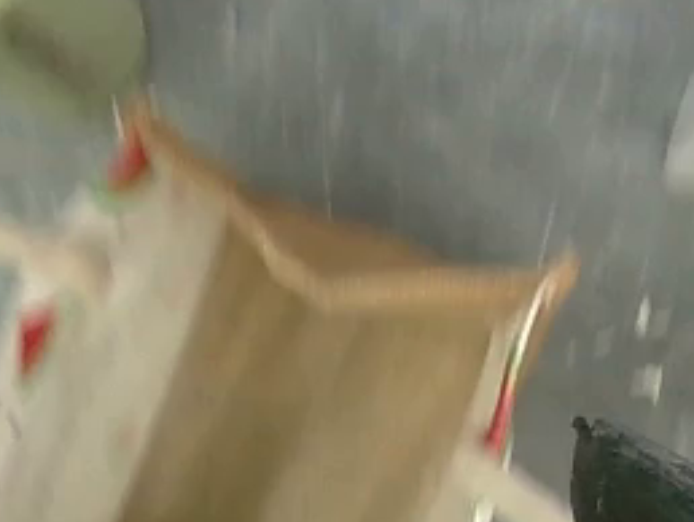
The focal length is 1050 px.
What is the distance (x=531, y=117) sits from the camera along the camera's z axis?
45.7 cm

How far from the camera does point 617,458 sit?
0.427 ft

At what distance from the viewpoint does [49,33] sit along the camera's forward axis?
1.229ft

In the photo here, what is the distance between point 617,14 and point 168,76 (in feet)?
0.648

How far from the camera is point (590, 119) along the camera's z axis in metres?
0.454

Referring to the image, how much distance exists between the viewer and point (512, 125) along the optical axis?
1.500 feet

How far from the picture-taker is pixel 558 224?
0.447 meters

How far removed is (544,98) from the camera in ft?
1.502

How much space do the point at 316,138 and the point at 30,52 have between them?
0.136m

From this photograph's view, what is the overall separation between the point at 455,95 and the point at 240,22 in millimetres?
103

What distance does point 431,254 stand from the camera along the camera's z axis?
1.472 feet

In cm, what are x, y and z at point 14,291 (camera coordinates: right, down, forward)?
(-15.2, 1.4, 47.0)

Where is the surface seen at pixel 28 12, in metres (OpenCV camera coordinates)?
(-0.108, -0.084, 0.356)

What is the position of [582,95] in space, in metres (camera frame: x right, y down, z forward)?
(0.099, -0.069, 0.456)

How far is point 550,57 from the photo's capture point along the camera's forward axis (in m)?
0.461
